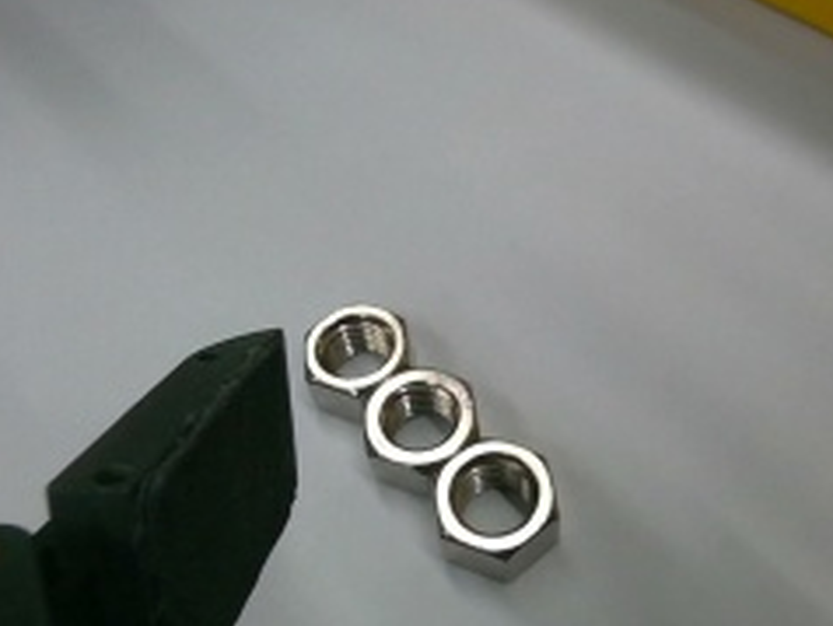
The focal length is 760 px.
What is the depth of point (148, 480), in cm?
6.4
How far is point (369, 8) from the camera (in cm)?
24.0
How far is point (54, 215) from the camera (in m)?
0.190
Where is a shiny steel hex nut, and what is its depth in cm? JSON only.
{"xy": [365, 330], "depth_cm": 15.6}
